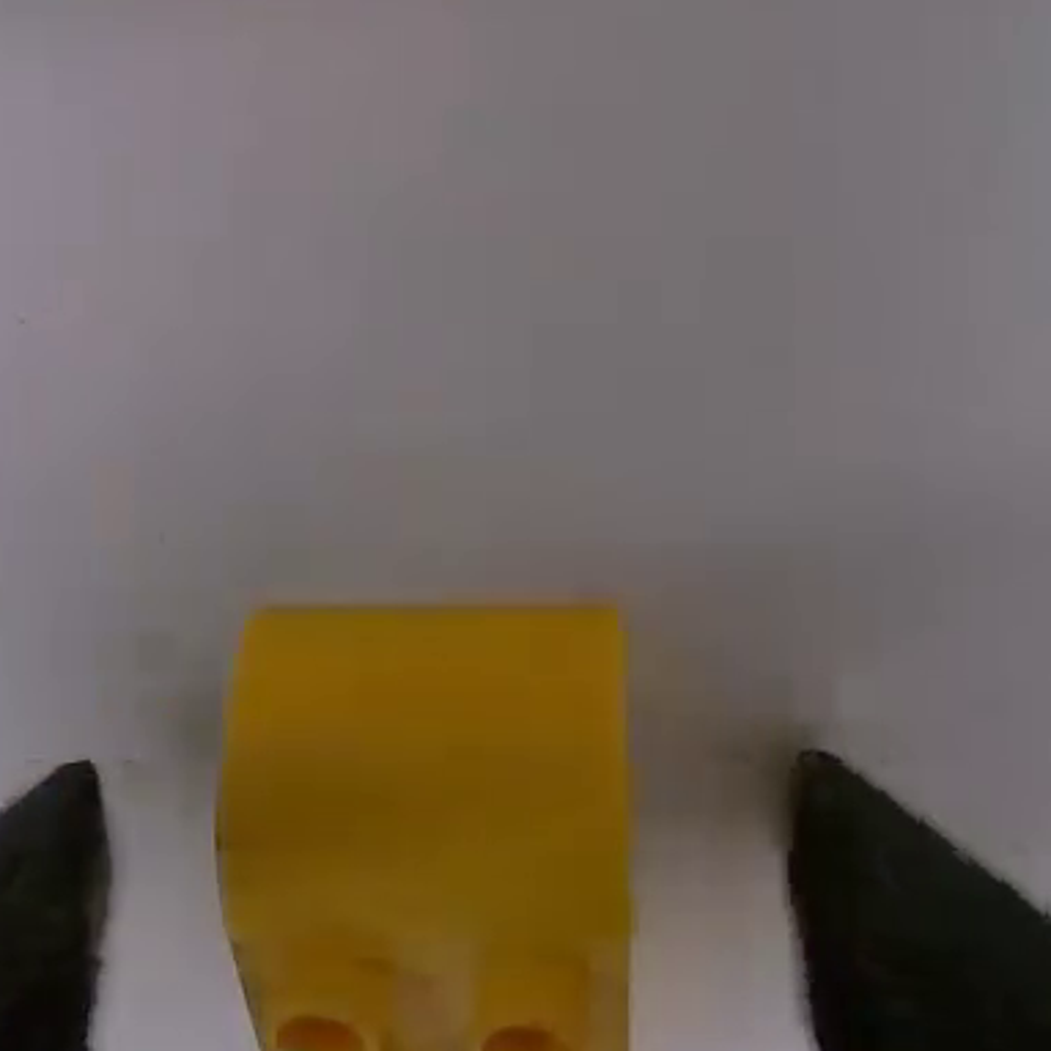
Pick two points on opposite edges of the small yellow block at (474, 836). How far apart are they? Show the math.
Physical span ≈ 3.0 cm
Edges: (215, 836), (627, 836)
Span in pixels = 627 - 215 = 412 px
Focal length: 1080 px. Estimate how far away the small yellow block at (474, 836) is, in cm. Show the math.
Depth = focal length * physical span / span in pixels = 1080 * 3.0 / 412 = 7.9 cm
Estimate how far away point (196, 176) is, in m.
0.075
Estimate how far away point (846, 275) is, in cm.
7.4
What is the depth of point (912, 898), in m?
0.069
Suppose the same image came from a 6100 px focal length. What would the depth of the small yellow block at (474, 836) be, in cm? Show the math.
Depth = focal length * physical span / span in pixels = 6100 * 3.0 / 412 = 44.4 cm
